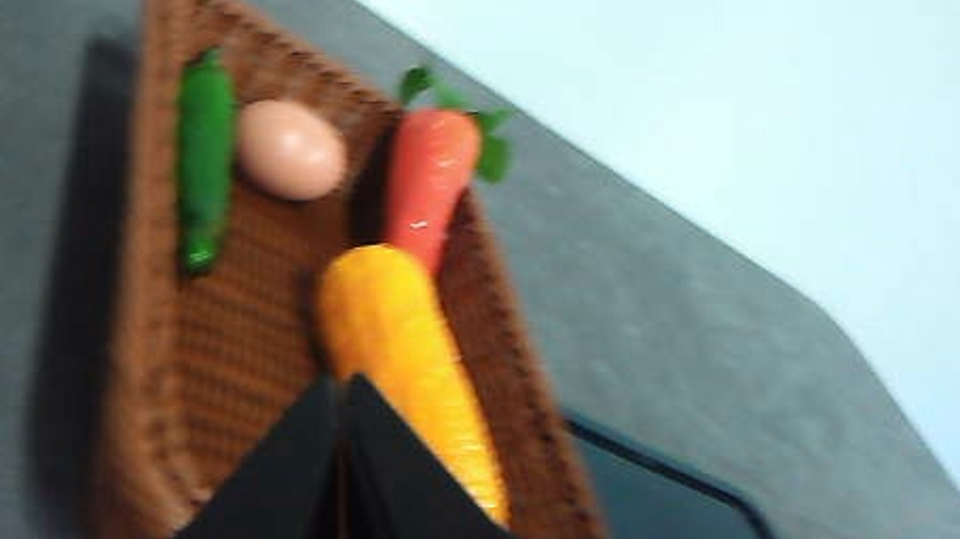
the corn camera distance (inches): 14.6
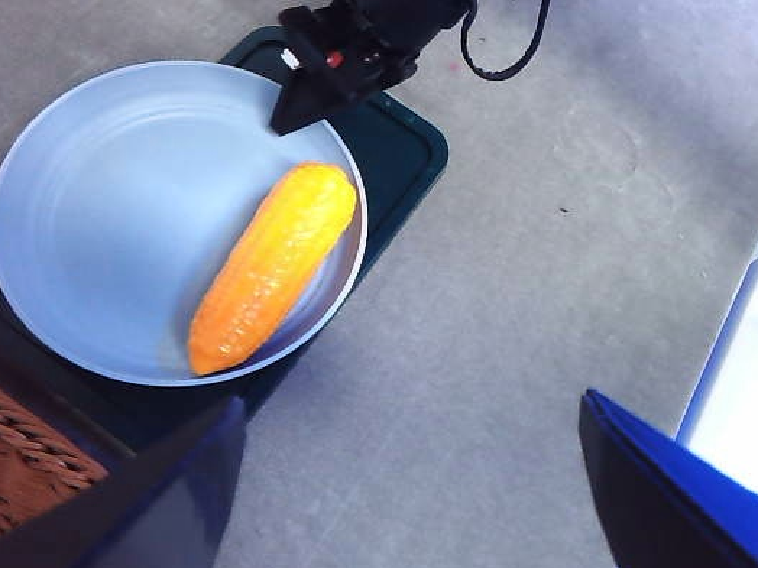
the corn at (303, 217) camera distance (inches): 14.0
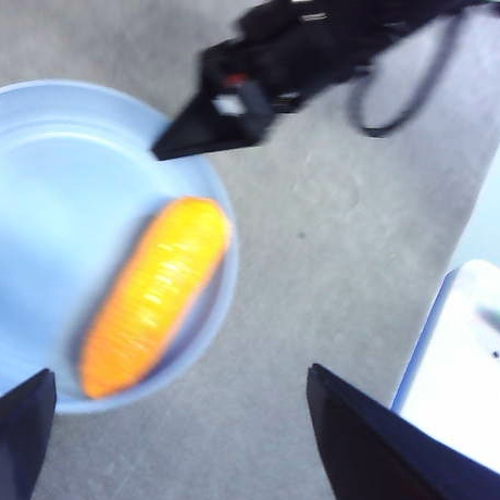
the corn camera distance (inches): 13.0
